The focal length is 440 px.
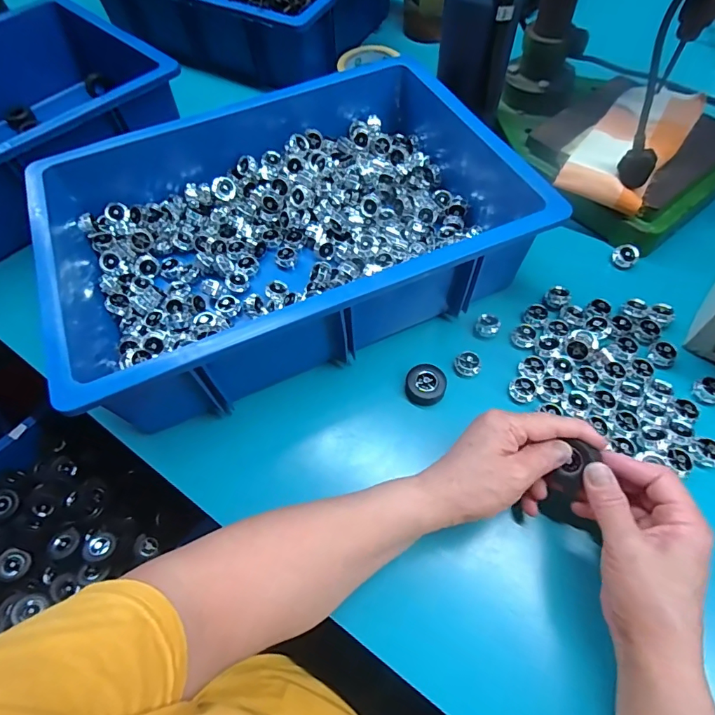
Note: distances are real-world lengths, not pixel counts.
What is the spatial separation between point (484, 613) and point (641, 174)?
45.4cm

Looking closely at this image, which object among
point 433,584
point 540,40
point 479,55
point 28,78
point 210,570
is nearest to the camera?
point 210,570

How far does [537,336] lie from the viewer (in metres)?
0.442

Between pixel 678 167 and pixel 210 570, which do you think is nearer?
pixel 210 570

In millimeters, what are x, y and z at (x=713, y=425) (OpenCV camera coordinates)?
(325, 62, 405)

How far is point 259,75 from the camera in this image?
710 millimetres

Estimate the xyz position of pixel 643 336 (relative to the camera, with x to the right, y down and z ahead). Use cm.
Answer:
(28.3, -2.1, 44.0)

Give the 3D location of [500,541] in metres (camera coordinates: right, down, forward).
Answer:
(0.115, 0.149, 0.358)

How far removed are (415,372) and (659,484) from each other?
20.5cm

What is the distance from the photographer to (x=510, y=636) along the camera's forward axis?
0.327 m

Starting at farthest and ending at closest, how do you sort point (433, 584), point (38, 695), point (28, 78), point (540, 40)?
point (28, 78), point (540, 40), point (433, 584), point (38, 695)

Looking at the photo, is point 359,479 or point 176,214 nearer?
point 359,479

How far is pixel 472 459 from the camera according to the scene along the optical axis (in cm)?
31.3

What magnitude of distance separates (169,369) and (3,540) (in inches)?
17.84

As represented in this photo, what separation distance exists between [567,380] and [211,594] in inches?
13.55

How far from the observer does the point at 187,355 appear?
328mm

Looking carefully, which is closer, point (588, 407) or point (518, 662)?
point (518, 662)

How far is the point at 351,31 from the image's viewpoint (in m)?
0.728

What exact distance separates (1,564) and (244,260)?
1.601ft

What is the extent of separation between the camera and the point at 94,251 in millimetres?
489

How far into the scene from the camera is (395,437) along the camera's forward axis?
16.07 inches

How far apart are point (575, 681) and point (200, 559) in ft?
0.912

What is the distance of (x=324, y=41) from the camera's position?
2.190 ft
